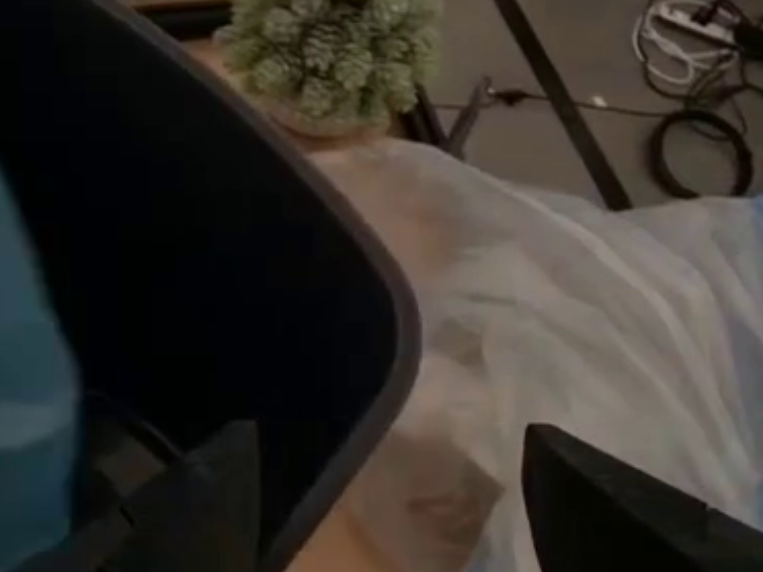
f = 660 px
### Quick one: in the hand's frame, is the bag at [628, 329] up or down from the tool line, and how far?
down 71 mm

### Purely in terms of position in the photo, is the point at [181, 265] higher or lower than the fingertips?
higher

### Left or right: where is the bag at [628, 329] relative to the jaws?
right

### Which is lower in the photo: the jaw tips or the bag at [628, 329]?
the jaw tips

